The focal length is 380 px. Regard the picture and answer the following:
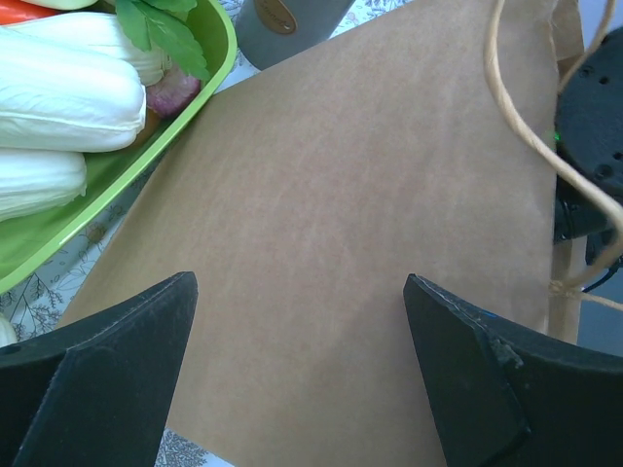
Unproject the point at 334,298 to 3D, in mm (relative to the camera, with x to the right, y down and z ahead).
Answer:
(13, 27, 166)

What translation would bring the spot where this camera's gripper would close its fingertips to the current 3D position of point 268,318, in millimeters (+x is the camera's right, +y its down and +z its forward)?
(-15, 20, 30)

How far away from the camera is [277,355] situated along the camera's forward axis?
6.62 inches

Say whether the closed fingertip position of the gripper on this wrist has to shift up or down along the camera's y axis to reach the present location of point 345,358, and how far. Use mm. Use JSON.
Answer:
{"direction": "down", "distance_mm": 30}

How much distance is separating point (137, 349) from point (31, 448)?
1.37 inches

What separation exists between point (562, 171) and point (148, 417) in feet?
0.516

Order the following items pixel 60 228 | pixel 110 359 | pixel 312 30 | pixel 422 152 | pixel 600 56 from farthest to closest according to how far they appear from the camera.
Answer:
pixel 312 30, pixel 60 228, pixel 422 152, pixel 600 56, pixel 110 359

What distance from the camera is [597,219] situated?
0.576 ft

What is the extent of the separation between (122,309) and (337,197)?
0.392ft

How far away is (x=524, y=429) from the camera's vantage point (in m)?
0.070

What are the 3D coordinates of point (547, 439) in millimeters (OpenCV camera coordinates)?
(42, 35, 65)

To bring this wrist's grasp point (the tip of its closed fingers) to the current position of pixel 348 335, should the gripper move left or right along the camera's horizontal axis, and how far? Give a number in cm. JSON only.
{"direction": "right", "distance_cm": 2.0}

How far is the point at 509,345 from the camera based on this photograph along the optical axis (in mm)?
78

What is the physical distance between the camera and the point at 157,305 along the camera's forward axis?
0.112 metres

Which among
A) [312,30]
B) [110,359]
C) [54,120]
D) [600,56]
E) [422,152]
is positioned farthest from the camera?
[312,30]

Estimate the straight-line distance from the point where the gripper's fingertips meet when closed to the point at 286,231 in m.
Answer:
0.056

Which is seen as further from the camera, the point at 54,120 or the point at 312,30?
the point at 312,30

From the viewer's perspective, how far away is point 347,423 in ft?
0.456

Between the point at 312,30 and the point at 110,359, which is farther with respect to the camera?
the point at 312,30

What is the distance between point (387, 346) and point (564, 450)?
0.082 metres

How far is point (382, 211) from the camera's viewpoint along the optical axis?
177mm

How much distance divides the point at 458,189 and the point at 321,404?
0.106 m

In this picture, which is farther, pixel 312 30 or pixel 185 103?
pixel 312 30

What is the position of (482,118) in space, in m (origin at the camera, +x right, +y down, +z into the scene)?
(0.077, -0.051, 0.164)

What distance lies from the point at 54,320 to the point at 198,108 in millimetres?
228

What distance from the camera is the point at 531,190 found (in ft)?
0.486

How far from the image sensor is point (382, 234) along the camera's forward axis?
6.75 inches
